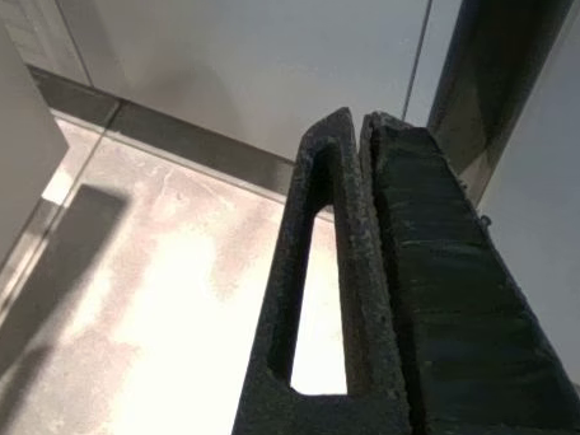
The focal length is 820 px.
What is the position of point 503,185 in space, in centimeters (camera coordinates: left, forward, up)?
(-12.5, 48.2, 2.0)

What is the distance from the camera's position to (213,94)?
0.718 meters

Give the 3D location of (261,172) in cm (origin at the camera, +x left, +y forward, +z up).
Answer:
(3.3, 90.4, 5.1)

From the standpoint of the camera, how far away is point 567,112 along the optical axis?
394mm

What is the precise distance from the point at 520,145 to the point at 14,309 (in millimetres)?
604

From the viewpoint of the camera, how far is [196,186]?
896 millimetres

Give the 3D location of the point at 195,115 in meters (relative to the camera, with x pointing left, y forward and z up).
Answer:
(0.091, 0.776, 0.098)

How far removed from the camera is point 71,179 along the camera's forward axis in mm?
907

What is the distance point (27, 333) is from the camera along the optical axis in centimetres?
85.0

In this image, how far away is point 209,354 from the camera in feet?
2.746

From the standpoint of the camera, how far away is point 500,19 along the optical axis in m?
0.481

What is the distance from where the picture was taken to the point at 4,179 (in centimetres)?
75.2

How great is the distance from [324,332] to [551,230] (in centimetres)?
37.6

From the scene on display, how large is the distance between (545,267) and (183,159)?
1.551 feet

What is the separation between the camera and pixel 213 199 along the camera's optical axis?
88.9 cm
